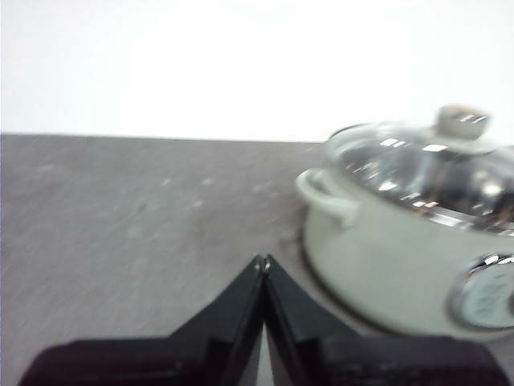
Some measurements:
**Question:** Looking at the image, does the pot at (409, 227) sit to the right of the end effector?
**Answer:** yes

**Question:** Would the gripper still be short of the pot at (409, 227) after advancing 7 cm in the direction it points?
**Answer:** yes

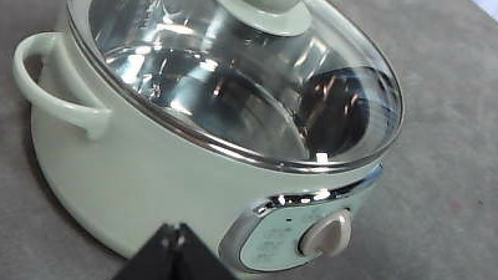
**Question:** Looking at the image, does the pot at (207, 96) sit to the right of the end effector?
**Answer:** yes

**Question:** Would the gripper still be short of the pot at (207, 96) after advancing 80 cm in the direction it points?
**Answer:** no

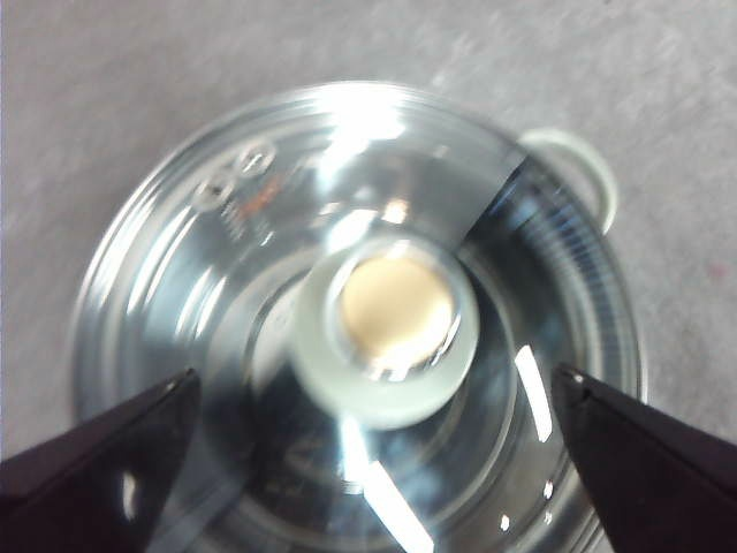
**Question:** Would the gripper still be short of the lid at (372, 277) after advancing 10 cm in the direction it points?
**Answer:** no

